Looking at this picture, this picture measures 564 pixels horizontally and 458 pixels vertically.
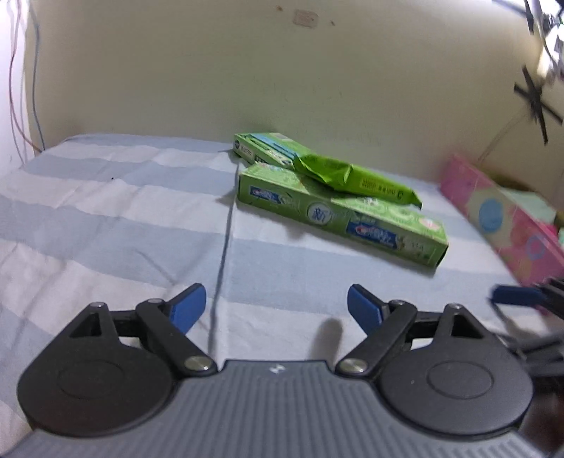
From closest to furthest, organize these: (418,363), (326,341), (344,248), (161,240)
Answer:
(418,363) < (326,341) < (161,240) < (344,248)

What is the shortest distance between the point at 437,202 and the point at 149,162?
0.405 meters

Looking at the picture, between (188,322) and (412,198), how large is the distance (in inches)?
8.89

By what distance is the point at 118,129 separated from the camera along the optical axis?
0.379 meters

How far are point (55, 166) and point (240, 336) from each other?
1.153 ft

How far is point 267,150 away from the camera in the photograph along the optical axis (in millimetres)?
308

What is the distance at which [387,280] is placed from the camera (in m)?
0.189

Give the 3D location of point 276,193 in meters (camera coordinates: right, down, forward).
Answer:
(0.000, -0.030, 0.231)

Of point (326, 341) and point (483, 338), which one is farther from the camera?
point (326, 341)

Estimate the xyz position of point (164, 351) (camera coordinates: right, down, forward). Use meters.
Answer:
(-0.033, 0.036, 0.066)

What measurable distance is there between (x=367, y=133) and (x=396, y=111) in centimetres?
6.1

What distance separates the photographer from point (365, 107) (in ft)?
1.158

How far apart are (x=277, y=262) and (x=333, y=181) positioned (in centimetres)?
8.4

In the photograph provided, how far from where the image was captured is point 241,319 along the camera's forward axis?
0.147 m

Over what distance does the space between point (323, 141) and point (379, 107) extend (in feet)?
0.345

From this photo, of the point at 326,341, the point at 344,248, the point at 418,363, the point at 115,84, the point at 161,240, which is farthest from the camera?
the point at 115,84

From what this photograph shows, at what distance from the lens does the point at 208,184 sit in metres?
0.272

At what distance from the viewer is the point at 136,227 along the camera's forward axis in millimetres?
198

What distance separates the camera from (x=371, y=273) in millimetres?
194

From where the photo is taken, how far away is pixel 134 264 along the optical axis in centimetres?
16.6

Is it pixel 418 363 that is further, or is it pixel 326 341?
pixel 326 341

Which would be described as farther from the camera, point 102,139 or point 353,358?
point 102,139

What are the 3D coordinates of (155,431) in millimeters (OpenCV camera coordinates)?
(-24, 40, 36)
